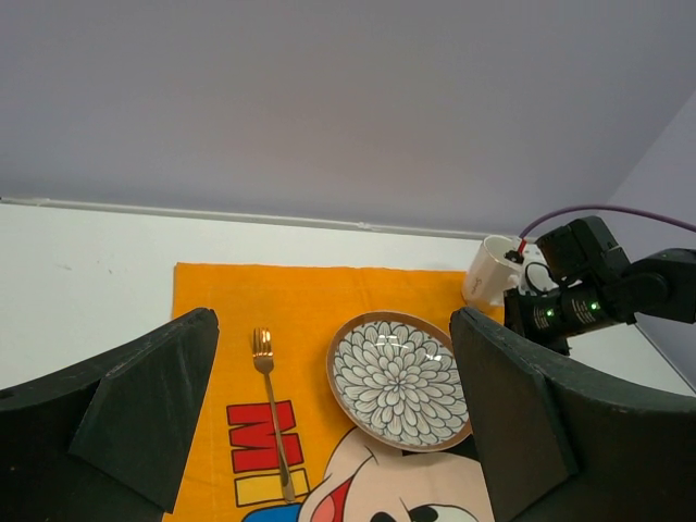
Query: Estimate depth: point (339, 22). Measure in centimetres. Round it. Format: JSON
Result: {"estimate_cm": 58}
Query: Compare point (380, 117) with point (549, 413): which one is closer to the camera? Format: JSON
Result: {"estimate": "point (549, 413)"}
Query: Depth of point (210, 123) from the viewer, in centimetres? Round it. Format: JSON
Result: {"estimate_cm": 65}
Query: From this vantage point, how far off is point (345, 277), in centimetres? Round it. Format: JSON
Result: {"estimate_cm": 69}
